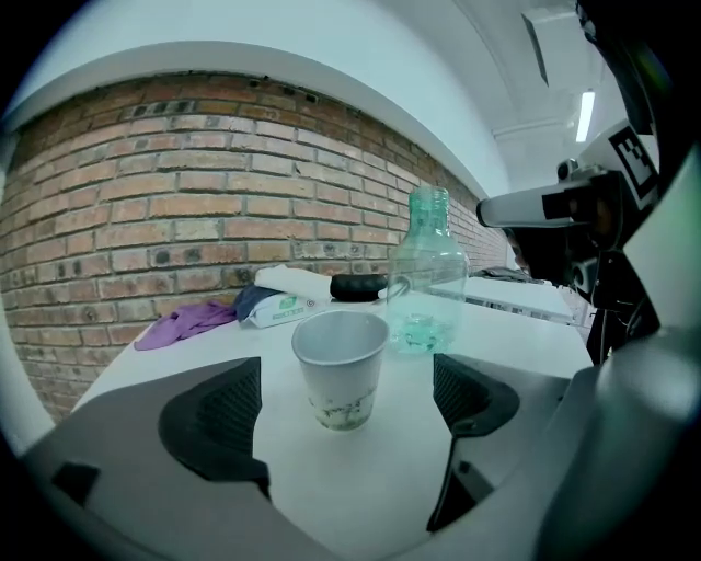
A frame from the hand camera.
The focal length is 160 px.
Is the gap between the camera and the surface at [405, 324] smaller than 44 cm? Return a boolean.
=> True
Distance from camera: which is greater, the cup at [341, 367] or the surface at [451, 212]?
=> The surface at [451, 212].
Which is closest to the camera between the surface at [352, 219] and the surface at [397, 430]?
=> The surface at [397, 430].
how far is it the cup at [341, 367] to the surface at [451, 212]
(in centimetres)
=> About 117.1 cm.
What's the straight distance from the surface at [352, 219] over to the surface at [274, 409]? (in centimetres)
=> About 50.9 cm.
Which sits closer to the camera, the surface at [237, 354] or the surface at [274, 409], in this frame?
=> The surface at [274, 409].
Estimate the distance between the camera and the surface at [385, 388]. (in centimetres)
=> About 15.3 cm.
